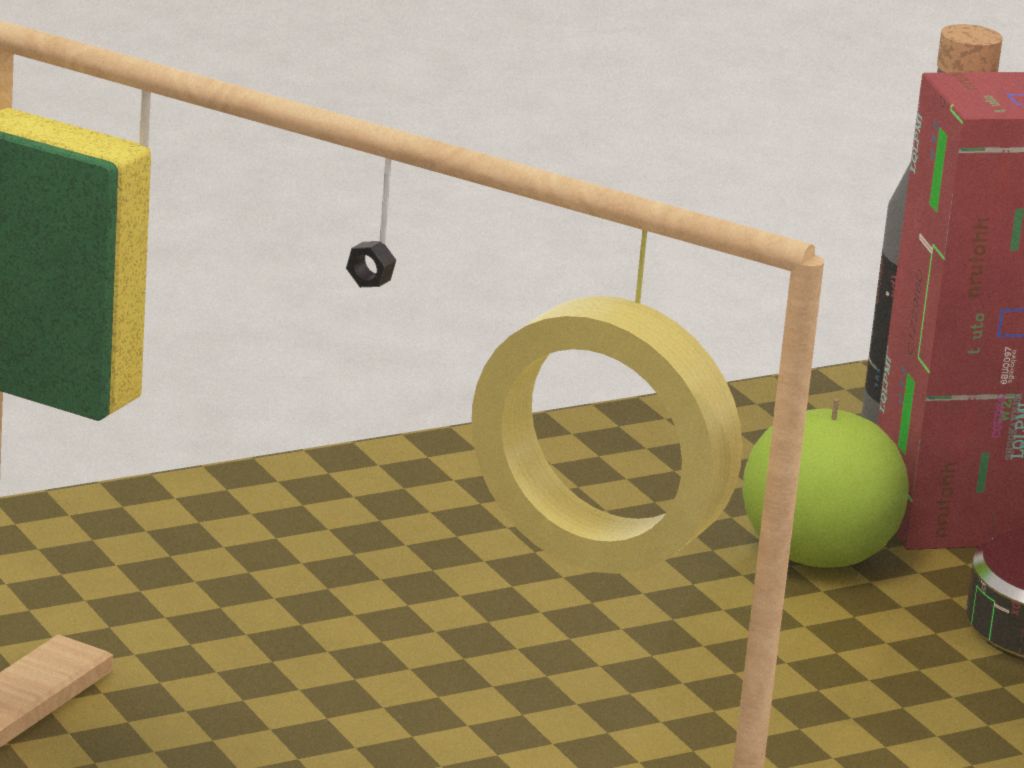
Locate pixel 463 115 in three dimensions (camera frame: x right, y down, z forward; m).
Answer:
(-0.052, -0.285, 4.421)

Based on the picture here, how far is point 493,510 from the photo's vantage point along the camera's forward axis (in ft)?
6.637

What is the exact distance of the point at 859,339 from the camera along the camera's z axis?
3958mm

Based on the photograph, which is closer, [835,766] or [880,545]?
[835,766]

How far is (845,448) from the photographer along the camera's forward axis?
1958 mm

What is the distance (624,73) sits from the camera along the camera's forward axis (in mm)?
4579

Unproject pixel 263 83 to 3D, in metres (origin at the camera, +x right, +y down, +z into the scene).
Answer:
(-0.266, -0.322, 4.461)

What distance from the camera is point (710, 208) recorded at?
4234 millimetres

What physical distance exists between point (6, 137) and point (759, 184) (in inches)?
106.91

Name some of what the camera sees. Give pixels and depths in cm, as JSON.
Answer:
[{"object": "nut", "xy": [381, 262], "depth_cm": 158.7}]

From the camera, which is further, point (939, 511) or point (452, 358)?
point (452, 358)

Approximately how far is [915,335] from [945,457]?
6.1 cm

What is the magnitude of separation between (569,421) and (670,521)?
1.910ft

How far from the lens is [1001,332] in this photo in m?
1.979

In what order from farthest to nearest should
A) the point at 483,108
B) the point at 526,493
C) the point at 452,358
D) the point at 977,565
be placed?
1. the point at 483,108
2. the point at 452,358
3. the point at 977,565
4. the point at 526,493

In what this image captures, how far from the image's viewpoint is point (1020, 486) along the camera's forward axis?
2018 millimetres

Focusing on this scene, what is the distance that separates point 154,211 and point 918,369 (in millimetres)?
2191

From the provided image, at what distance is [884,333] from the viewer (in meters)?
2.064
